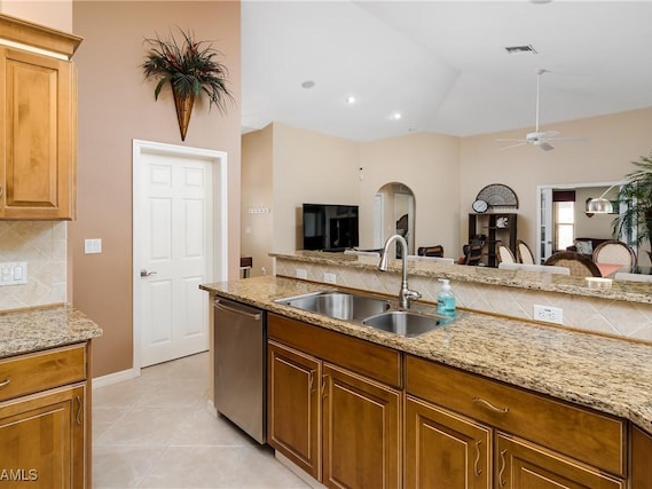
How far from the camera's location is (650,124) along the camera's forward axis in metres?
6.07

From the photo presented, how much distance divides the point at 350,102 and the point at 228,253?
3724 mm

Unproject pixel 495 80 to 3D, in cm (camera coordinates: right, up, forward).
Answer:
(260, 251, 589)

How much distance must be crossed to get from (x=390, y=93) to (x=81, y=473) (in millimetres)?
6179

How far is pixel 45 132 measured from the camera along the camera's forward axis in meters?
1.79

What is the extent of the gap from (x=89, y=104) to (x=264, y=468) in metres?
3.01

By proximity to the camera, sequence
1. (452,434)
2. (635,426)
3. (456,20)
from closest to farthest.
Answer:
(635,426), (452,434), (456,20)

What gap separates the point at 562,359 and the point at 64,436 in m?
2.02

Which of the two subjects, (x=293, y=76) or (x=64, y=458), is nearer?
(x=64, y=458)

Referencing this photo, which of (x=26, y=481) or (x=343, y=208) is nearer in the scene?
(x=26, y=481)

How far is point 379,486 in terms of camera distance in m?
1.65

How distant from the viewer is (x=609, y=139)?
6.47 m

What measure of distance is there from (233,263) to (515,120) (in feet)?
19.9

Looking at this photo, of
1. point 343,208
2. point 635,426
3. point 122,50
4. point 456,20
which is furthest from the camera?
point 343,208

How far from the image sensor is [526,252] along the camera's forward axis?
547 centimetres

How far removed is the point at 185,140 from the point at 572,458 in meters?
3.63

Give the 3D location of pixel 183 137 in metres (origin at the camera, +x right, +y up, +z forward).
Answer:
(-1.34, 1.01, 3.63)

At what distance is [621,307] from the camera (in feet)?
5.12

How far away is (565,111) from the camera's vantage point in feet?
21.7

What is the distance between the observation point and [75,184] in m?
1.91

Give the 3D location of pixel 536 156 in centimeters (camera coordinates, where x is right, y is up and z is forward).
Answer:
(397, 166, 723)

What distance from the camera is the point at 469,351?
1429 millimetres

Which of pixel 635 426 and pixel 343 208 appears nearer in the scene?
pixel 635 426
